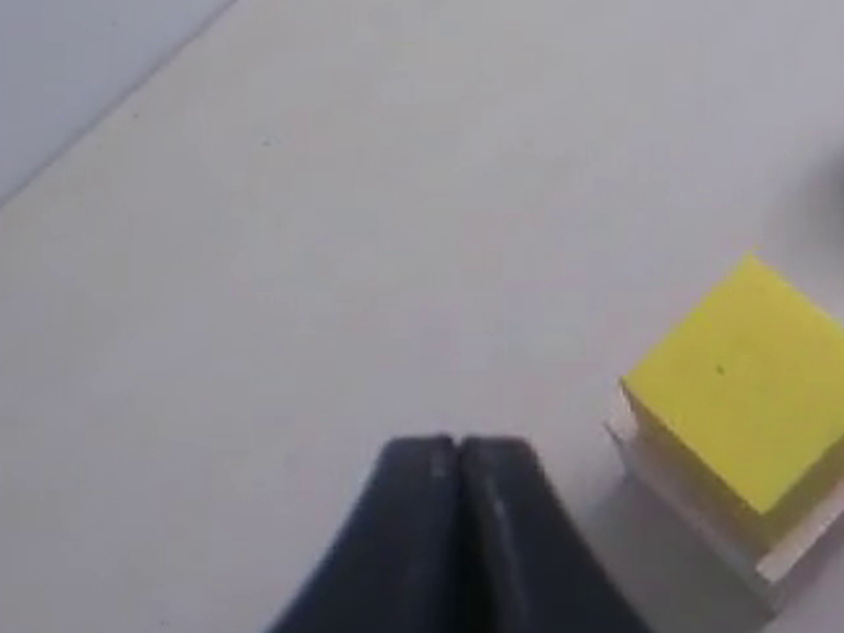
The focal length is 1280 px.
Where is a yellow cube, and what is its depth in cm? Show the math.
Location: (764, 394)
Endpoints: (685, 320), (840, 475)
Span in pixels = √((840 − 685)² + (475 − 320)²) = 219 px
True span ≈ 6.8 cm
Depth = focal length × true span ÷ span in pixels = 1280 × 6.8 ÷ 219 = 39.7 cm
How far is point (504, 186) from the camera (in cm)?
59.7
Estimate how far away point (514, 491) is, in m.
0.10
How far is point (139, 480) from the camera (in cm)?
57.8
